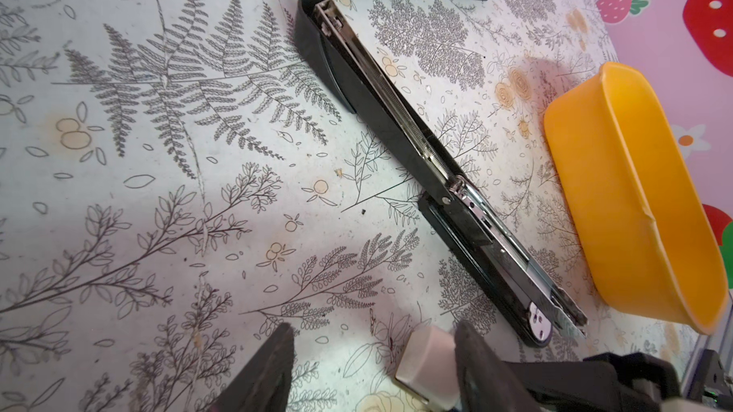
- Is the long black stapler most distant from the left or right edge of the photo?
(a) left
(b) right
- (a)
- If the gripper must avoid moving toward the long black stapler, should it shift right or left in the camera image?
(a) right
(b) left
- (b)
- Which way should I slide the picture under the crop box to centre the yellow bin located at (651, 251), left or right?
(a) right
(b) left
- (b)
